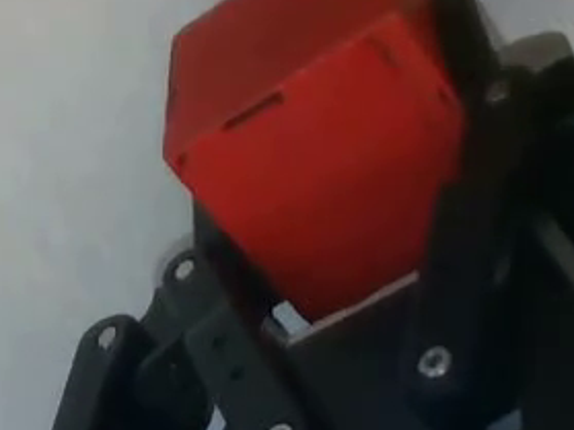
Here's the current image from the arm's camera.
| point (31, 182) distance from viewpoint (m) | 0.381 |
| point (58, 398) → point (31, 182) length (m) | 0.092 |
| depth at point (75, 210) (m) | 0.387 |
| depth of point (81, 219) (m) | 0.389 |
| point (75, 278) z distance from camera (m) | 0.403 |
